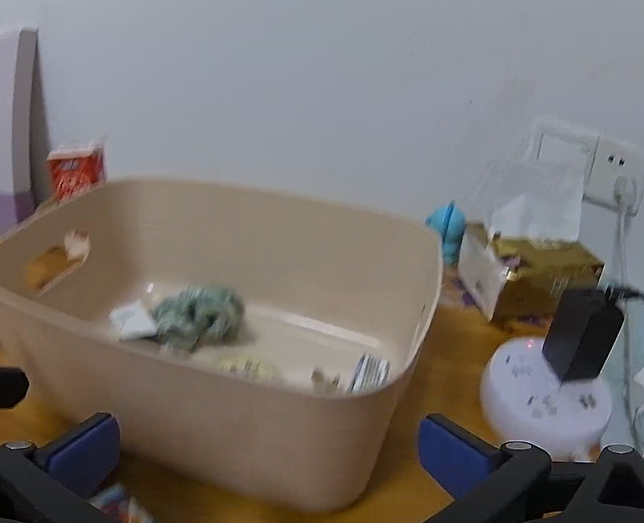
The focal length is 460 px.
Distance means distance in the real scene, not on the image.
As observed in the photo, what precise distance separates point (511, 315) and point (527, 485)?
1.286 ft

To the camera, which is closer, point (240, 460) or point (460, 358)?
point (240, 460)

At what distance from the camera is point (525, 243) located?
0.442 metres

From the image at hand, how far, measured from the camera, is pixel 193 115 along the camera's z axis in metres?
0.646

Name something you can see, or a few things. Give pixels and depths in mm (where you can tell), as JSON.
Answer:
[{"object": "green scrunchie", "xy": [198, 314], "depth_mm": 354}, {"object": "tissue box", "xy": [537, 270], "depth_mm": 415}, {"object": "round tin", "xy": [249, 367]}, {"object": "black adapter", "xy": [574, 346], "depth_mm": 304}, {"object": "blue toy", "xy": [449, 230]}, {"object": "beige plastic basket", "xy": [217, 427], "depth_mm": 208}]

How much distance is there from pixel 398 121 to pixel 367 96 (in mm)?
51

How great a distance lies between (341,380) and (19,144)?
681mm

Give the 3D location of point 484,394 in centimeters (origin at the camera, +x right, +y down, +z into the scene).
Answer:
(12.5, 9.8, 33.0)

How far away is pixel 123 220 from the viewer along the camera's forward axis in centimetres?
40.4

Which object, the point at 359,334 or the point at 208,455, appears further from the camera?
the point at 359,334

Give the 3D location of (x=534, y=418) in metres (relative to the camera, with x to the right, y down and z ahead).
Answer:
(0.150, 0.104, 0.289)

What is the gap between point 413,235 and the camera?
13.26 inches

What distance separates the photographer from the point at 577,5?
449 mm

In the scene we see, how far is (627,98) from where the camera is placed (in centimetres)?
47.9

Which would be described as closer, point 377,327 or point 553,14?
point 377,327

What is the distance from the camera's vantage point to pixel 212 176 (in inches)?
26.85

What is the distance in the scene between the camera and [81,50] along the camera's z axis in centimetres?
63.3

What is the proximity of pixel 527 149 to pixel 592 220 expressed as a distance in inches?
5.26
